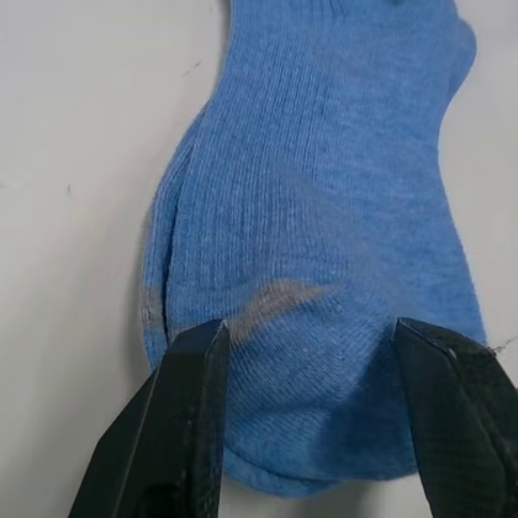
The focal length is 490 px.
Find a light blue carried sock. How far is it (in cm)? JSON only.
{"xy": [302, 228], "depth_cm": 10.7}
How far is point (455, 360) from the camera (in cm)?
7.4
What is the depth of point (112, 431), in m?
0.07
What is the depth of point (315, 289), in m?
0.10
